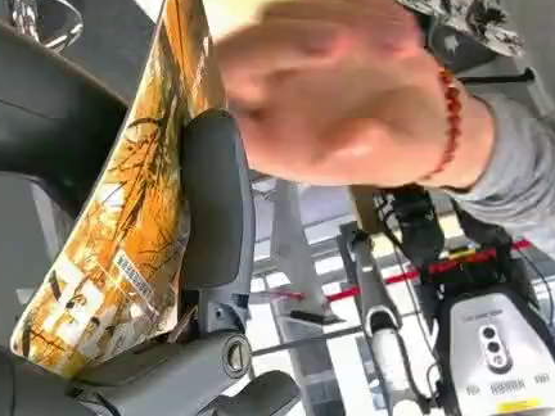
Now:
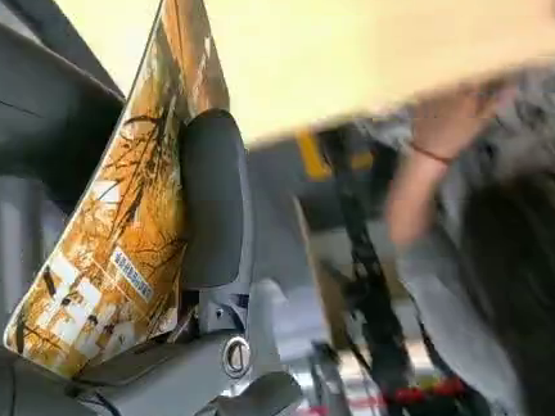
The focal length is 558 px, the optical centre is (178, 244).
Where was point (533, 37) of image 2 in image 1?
out of view
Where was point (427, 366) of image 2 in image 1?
[460, 238]
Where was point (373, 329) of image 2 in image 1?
[405, 208]
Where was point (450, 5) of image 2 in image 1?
out of view
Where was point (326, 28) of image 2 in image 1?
out of view
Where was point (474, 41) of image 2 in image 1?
out of view
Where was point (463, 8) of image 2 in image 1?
out of view
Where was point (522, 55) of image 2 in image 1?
out of view
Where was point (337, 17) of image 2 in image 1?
out of view
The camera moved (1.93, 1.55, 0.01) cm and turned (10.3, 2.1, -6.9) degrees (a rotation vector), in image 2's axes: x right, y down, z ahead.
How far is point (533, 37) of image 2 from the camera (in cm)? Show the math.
In image 1: out of view, so can't triangulate
Estimated depth ≈ 49.9 cm
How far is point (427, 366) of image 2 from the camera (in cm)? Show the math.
In image 1: (460, 238)
Lens distortion: small
With the camera's turn undone = (460, 238) rotated by (-10.3, -2.1, 6.9) degrees = (433, 371)
Disparity in x = 433 - 427 = 6 px, too small to triangulate
Estimated depth ≈ 170.6 cm
